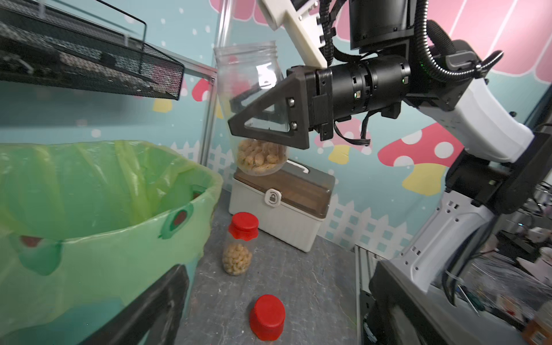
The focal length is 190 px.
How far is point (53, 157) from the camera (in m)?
0.252
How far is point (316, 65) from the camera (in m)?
0.183
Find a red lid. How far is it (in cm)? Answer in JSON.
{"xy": [267, 316], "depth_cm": 36.9}
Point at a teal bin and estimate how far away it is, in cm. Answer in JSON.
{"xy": [89, 268], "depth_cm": 15.3}
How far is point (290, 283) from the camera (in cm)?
49.0
